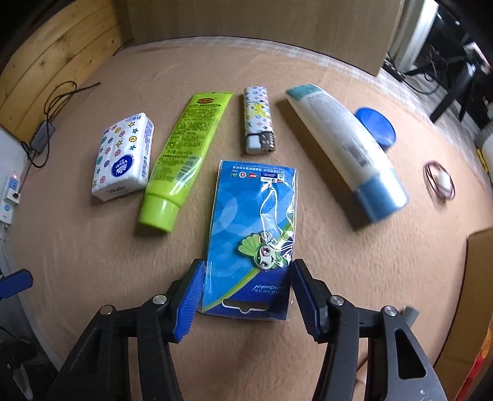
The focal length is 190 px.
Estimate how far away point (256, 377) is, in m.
0.10
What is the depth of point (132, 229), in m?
0.14
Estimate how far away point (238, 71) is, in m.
0.19
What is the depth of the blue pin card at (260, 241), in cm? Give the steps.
Physical size ~ 5.4 cm
Endpoints: (210, 235), (292, 246)
Size in pixels = sqrt((292 - 210)**2 + (246 - 235)**2) = 83 px
Depth = focal length * physical size / size in pixels = 190 * 5.4 / 83 = 12.4 cm
